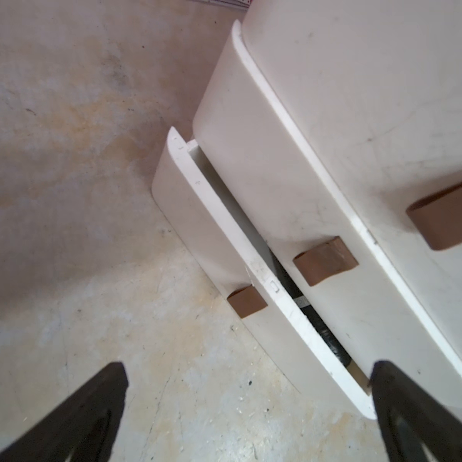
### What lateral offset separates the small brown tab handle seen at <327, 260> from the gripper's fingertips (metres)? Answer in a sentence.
The left-right offset of the small brown tab handle seen at <327, 260> with respect to the end effector is 0.049 m to the right.

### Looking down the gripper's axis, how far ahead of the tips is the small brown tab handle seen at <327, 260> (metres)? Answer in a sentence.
Along where the gripper points, the separation between its tips and the small brown tab handle seen at <327, 260> is 0.073 m.

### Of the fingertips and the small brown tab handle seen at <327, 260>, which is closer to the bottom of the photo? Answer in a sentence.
The fingertips are nearer the bottom of the photo than the small brown tab handle seen at <327, 260>.

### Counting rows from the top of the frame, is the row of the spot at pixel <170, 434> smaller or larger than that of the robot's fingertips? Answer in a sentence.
The row number is larger for the spot at pixel <170, 434>.

